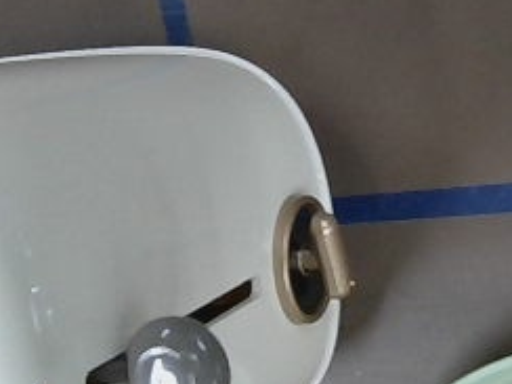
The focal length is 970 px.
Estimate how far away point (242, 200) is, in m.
0.274
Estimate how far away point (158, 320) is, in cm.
21.2
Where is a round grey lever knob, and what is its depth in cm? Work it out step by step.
Position in the image: (177, 359)
Edge pixels: (126, 372), (229, 372)
Apparent size = 229 - 126 = 103 px
True size ≈ 2.2 cm
Depth = focal length * true size / apparent size = 970 * 2.2 / 103 = 20.7 cm
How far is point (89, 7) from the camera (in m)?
0.358
